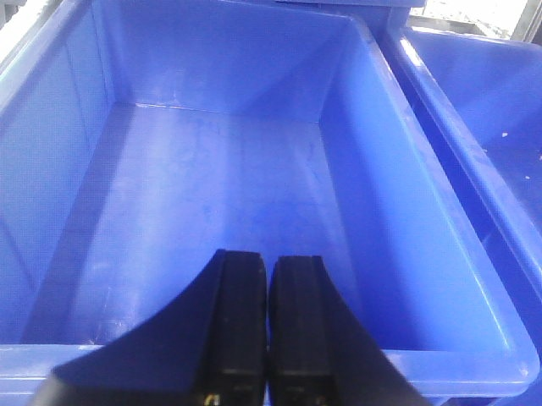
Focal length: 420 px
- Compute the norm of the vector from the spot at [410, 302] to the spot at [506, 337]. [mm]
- 104mm
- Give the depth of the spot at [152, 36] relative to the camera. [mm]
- 550mm
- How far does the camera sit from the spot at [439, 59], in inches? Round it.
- 22in
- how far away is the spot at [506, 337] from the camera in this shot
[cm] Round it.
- 23cm
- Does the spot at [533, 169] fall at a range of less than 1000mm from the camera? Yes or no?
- yes
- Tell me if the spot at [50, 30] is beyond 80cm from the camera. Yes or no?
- no
